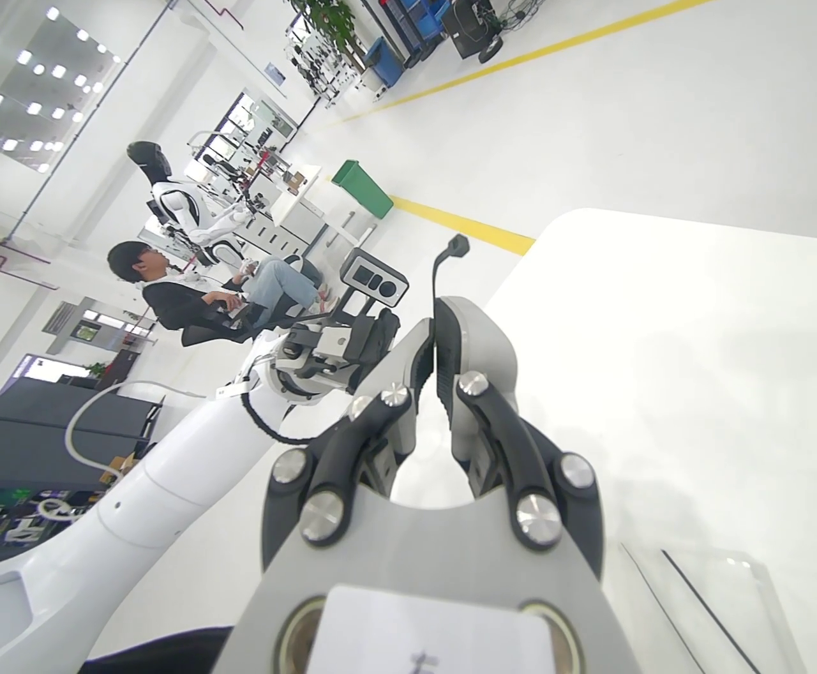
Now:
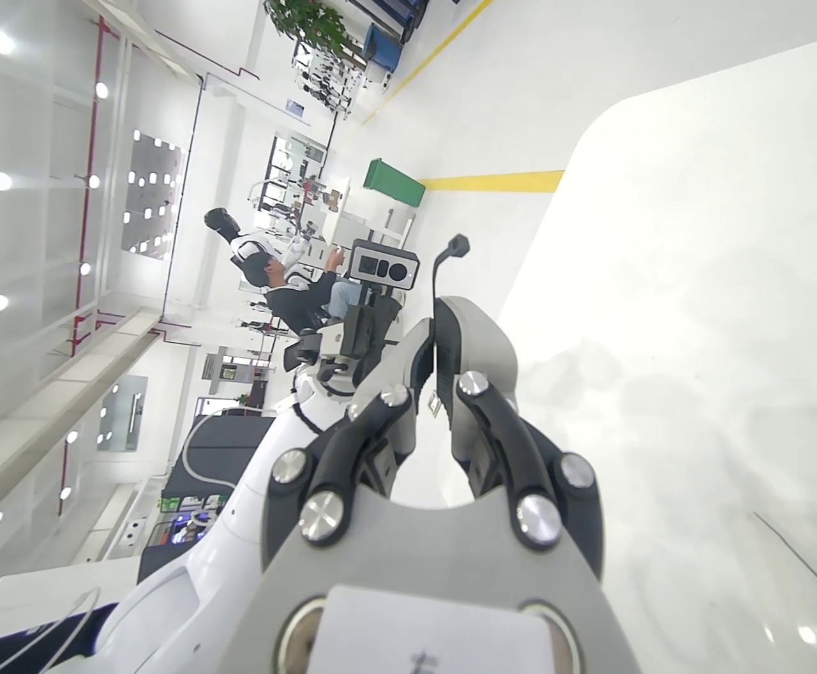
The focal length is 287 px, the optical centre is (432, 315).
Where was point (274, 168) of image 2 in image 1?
[230, 123]
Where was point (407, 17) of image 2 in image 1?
[416, 47]
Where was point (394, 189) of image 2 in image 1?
[363, 194]
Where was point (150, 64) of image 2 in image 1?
out of view
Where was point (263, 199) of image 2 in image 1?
[205, 149]
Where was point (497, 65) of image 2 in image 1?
[484, 126]
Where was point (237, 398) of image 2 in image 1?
[89, 366]
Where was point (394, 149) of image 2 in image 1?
[371, 157]
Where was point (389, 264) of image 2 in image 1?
[382, 280]
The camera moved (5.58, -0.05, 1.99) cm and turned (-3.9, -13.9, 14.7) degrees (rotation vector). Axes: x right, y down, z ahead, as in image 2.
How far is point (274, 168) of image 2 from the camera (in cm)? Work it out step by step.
In image 1: (230, 123)
Lens distortion: small
Without the rotation = (230, 123) rotated by (3.9, 13.9, -14.7) degrees = (277, 168)
Shift in x = 277 - 274 = 3 px, too small to triangulate
Estimated depth ≈ 608.5 cm
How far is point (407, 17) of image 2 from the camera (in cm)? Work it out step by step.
In image 1: (416, 47)
Lens distortion: small
Without the rotation = (416, 47) rotated by (3.9, 13.9, -14.7) degrees = (412, 17)
Shift in x = 412 - 407 = 5 px, too small to triangulate
Estimated depth ≈ 392.6 cm
